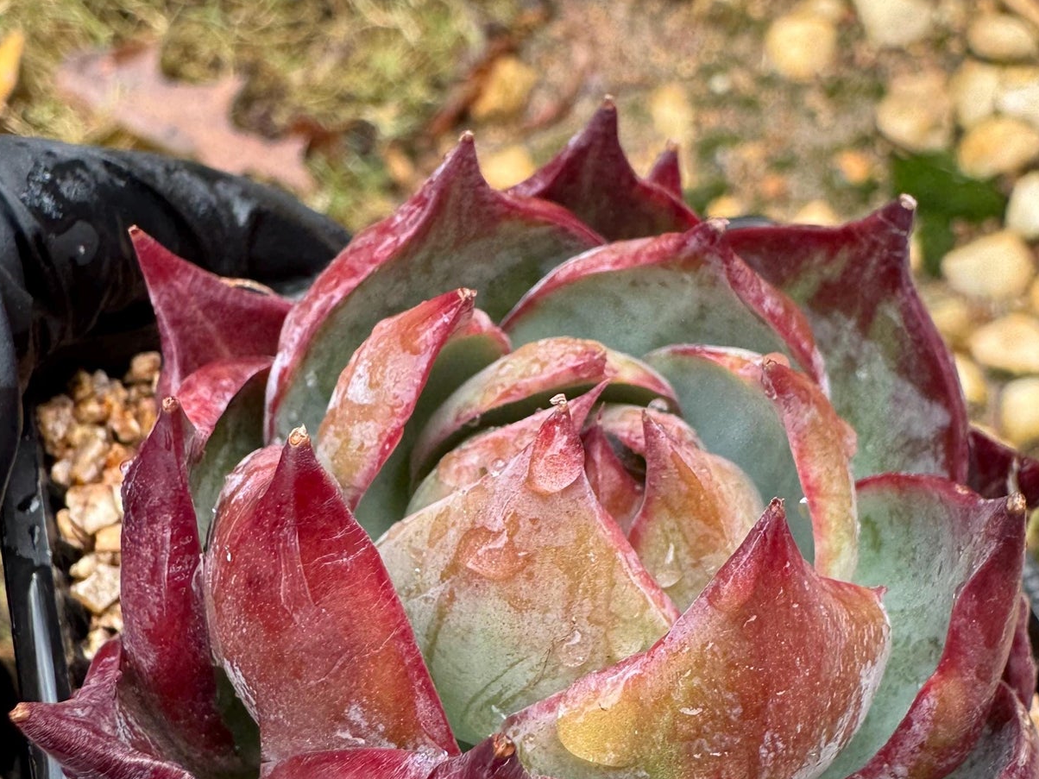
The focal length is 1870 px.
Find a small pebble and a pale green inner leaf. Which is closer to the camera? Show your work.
Small pebble: at (1020, 346), depth ~ 30.3 cm
Pale green inner leaf: at (419, 282), depth ~ 17.2 cm
Compare the depths: 17.2 < 30.3
Closer: pale green inner leaf
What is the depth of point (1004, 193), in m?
0.317
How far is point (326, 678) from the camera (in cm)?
14.7
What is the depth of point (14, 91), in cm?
30.4
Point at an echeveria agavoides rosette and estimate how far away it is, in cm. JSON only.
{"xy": [563, 635], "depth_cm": 15.0}
